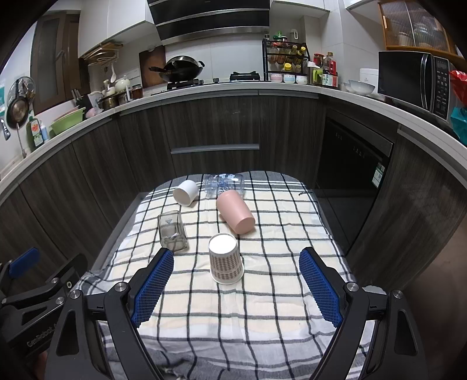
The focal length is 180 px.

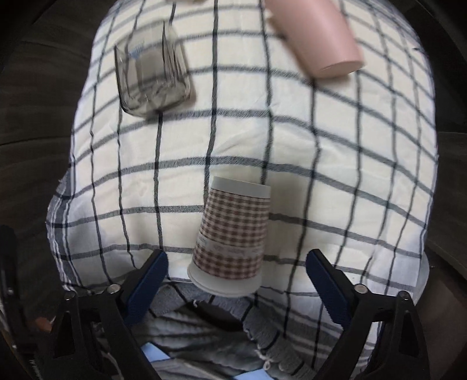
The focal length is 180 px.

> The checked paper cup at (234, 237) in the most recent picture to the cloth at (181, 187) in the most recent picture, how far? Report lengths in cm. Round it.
9 centimeters
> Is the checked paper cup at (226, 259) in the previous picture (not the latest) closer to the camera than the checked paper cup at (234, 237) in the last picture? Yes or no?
no
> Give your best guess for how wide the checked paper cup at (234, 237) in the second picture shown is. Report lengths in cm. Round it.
6 centimeters
